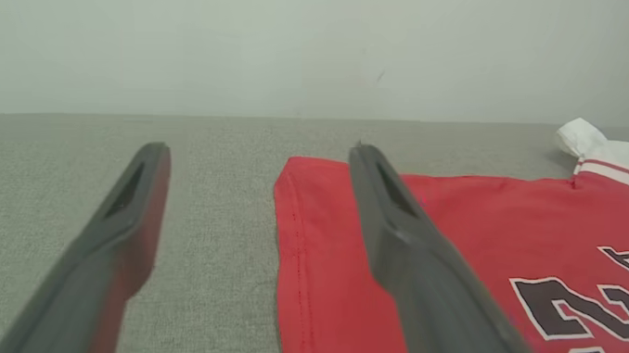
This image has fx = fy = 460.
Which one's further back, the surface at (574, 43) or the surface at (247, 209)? the surface at (574, 43)
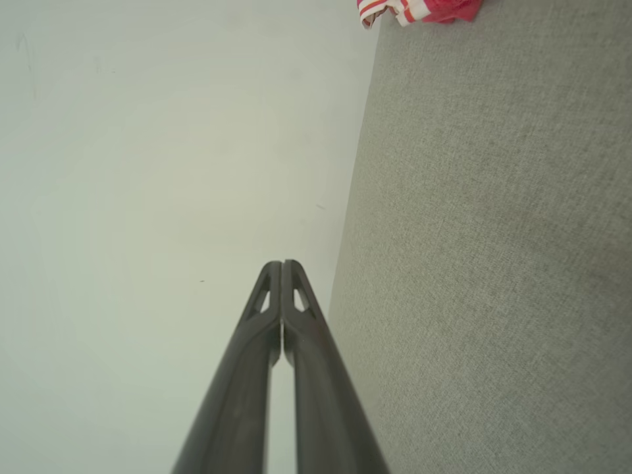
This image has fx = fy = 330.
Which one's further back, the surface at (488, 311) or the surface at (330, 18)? the surface at (330, 18)
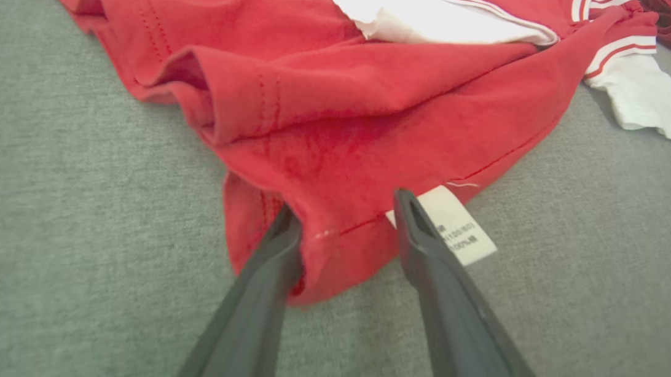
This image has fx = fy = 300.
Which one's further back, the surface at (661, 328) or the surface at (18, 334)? the surface at (661, 328)
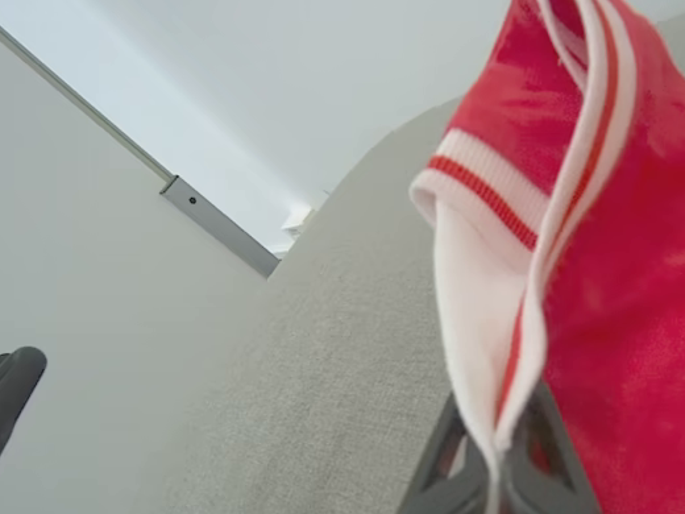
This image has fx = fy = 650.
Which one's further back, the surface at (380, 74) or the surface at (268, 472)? the surface at (380, 74)
